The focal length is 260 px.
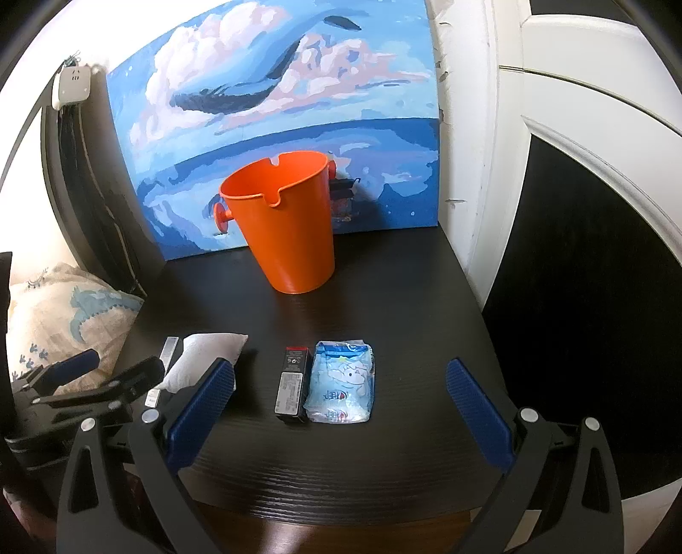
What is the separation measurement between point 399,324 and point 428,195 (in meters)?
0.197

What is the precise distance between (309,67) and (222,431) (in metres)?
0.416

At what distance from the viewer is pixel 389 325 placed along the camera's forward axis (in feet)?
0.896

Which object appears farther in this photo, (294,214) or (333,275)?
(333,275)

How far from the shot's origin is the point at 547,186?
21.3 centimetres

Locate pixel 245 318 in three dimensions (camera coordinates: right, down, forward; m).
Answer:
(-0.117, 0.037, 0.305)

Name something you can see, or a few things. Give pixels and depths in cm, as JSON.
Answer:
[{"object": "blue tissue packet", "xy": [342, 386], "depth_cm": 21.7}, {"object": "upright orange bucket", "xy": [284, 221], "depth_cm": 23.7}]

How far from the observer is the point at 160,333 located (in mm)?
304

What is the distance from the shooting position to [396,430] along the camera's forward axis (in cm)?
19.6

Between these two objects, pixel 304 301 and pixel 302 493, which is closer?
pixel 302 493

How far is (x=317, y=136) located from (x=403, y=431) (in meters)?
0.342

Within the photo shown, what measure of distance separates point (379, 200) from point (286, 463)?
33.9cm

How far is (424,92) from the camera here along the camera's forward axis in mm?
249

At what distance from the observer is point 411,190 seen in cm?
34.2

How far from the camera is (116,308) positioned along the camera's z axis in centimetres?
31.8

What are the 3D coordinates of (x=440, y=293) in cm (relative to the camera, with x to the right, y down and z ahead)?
(11.6, 0.7, 29.2)

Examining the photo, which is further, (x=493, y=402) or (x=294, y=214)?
(x=294, y=214)

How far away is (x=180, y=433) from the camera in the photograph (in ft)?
0.199
